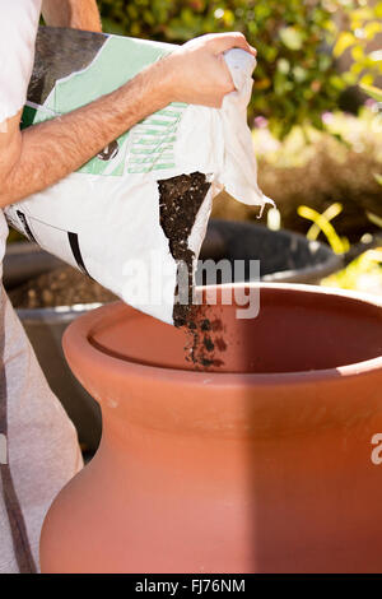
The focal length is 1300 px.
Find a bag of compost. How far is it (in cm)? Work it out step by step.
Position in the image: (135, 170)
Endpoints: (115, 37), (158, 317)
Size in pixels = √((158 - 115)² + (317 - 37)²) = 283 px
Real size ≈ 34.0 cm
Depth = focal length × real size / size in pixels = 1300 × 34.0 / 283 = 156.2 cm
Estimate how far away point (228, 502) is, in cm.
140.2
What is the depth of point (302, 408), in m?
1.359
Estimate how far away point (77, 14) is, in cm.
187.2
